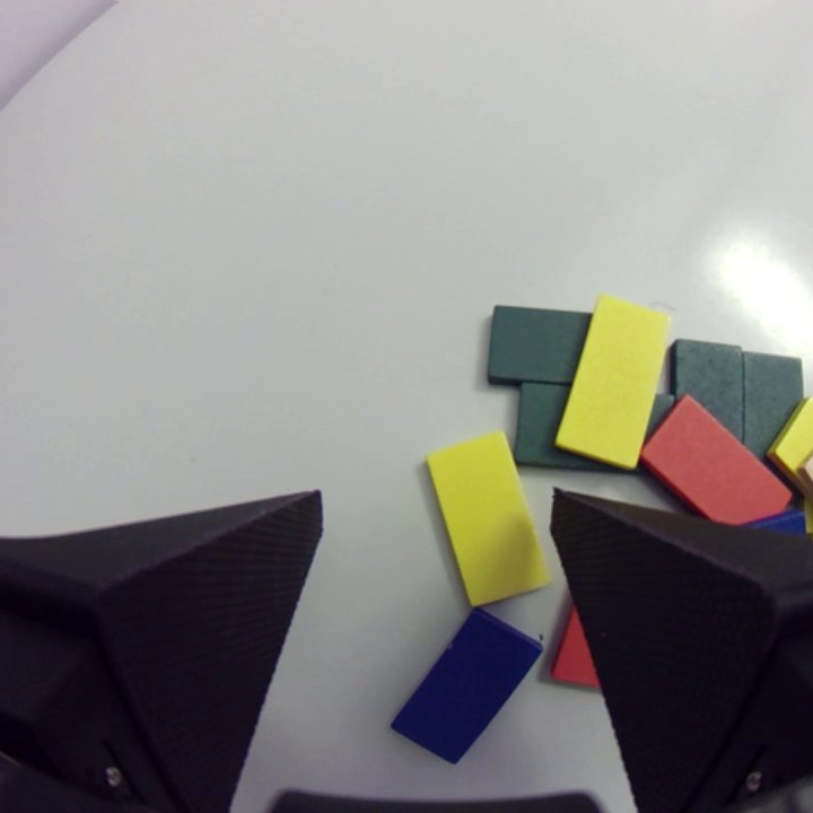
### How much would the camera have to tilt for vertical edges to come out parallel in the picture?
74 degrees

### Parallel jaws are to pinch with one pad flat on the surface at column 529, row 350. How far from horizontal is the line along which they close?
89 degrees

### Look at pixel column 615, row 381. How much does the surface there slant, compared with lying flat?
2 degrees

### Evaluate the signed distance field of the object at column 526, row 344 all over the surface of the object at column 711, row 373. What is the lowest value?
0.024 m

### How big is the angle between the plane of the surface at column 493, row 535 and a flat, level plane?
1 degree

